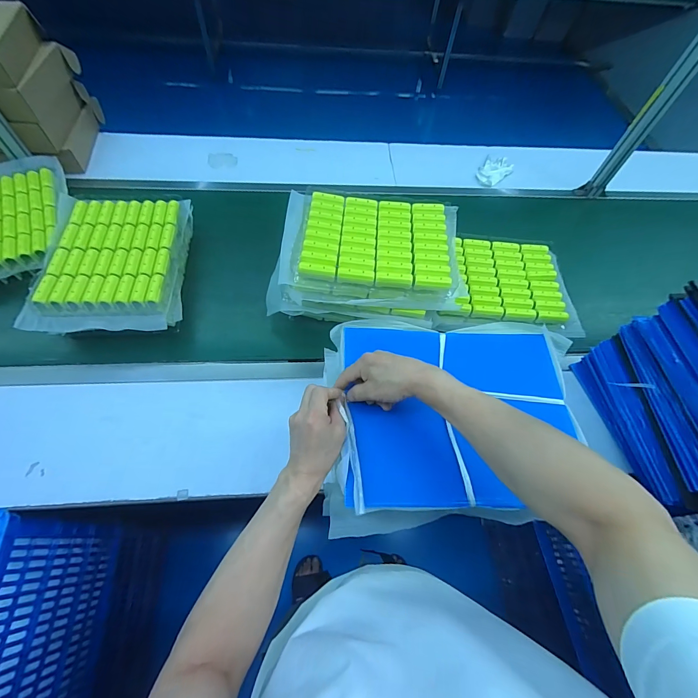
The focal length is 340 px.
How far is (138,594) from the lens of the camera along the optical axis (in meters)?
1.038

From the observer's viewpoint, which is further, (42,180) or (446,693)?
(42,180)

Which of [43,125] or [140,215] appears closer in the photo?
[140,215]

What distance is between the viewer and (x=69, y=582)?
0.758 meters

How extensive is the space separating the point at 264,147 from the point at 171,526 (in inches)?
53.69

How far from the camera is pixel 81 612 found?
0.789m

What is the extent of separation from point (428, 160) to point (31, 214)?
1.232 meters

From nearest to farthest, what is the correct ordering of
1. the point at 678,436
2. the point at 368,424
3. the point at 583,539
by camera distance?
the point at 583,539
the point at 368,424
the point at 678,436

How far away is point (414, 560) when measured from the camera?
5.434ft

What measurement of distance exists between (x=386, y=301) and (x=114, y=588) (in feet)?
3.576

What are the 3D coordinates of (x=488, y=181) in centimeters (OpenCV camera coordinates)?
(48.8, -58.5, 120.0)

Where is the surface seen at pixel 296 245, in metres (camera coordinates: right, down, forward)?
(-0.114, -0.224, 0.739)

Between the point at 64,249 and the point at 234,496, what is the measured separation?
68.9cm

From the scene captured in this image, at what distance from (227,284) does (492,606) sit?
1673 mm

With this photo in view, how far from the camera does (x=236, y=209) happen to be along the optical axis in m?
1.020

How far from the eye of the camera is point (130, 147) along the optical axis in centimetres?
115.7

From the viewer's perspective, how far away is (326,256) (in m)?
0.724

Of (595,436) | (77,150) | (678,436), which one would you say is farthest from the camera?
(77,150)

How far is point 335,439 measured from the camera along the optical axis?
0.456 metres

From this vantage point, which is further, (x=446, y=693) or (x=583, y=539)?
(x=583, y=539)

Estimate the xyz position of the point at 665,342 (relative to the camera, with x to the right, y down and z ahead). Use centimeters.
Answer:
(58.8, -1.2, 63.8)

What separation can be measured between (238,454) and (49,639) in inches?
20.37

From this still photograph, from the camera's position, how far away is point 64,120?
1037 millimetres
